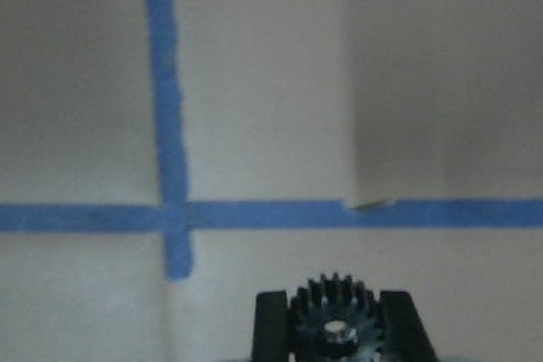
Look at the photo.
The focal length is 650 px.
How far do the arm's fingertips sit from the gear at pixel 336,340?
15 millimeters.

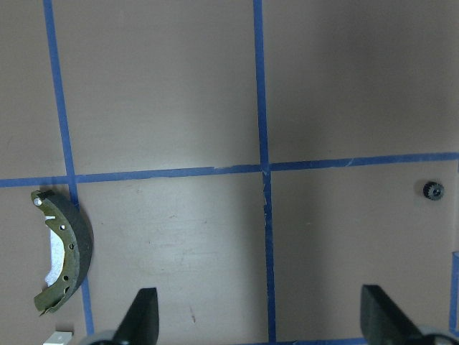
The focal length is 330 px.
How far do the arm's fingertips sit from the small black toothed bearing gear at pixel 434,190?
347 millimeters.

